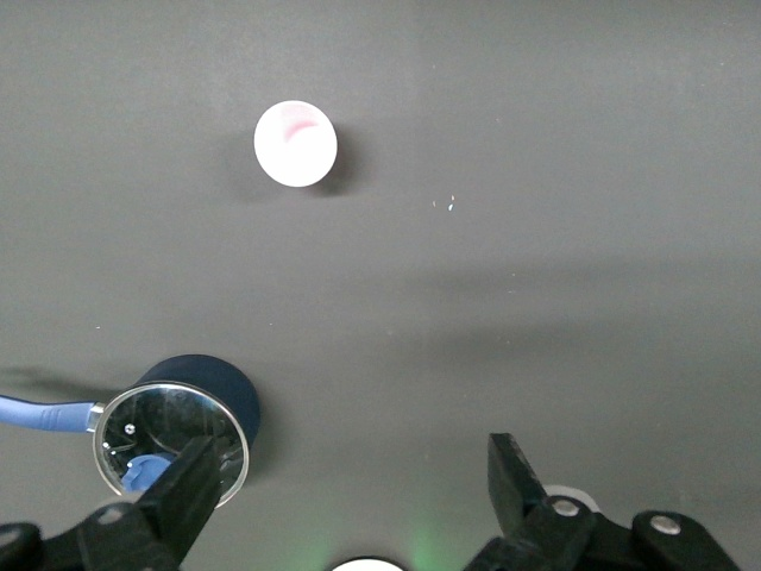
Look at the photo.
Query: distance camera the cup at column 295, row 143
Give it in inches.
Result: 18.5
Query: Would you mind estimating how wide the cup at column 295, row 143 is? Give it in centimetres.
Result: 8.0
